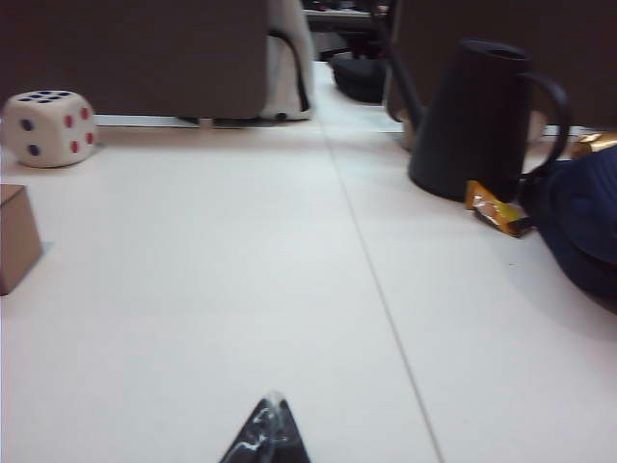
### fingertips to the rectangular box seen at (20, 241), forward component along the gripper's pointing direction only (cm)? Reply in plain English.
The remaining forward travel before the fingers are even with the rectangular box seen at (20, 241) is 23.6 cm.

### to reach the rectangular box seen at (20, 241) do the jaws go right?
no

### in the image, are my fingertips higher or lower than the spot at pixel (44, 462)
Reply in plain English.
In the image, the fingertips appear higher than the spot at pixel (44, 462).

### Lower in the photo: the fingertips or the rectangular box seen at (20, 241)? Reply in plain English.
In the photo, the fingertips appear lower than the rectangular box seen at (20, 241).

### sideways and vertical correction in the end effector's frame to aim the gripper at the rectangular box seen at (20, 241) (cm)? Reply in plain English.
In the gripper's frame, pointing the fingers straight at the rectangular box seen at (20, 241) calls for a shift of 23.7 cm left and 11.5 cm down.

